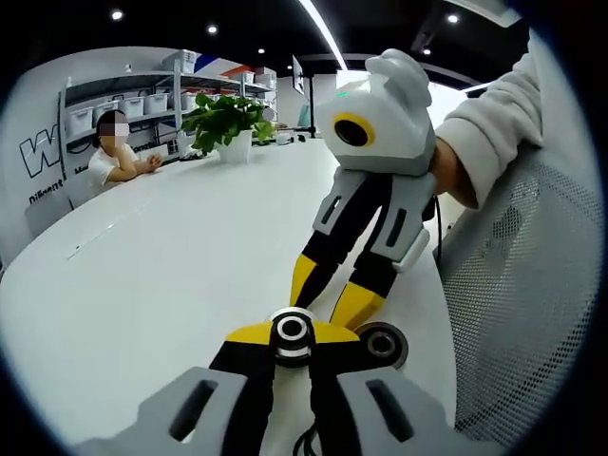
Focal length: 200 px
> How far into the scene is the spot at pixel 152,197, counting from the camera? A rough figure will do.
The depth is 0.45 m.
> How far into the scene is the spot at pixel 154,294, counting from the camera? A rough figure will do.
The depth is 0.16 m.
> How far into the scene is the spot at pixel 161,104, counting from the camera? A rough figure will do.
The depth is 1.53 m.
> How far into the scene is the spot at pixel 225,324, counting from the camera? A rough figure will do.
The depth is 0.14 m.
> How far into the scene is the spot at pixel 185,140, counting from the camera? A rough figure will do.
The depth is 1.00 m.
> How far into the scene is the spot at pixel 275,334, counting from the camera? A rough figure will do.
The depth is 0.11 m.
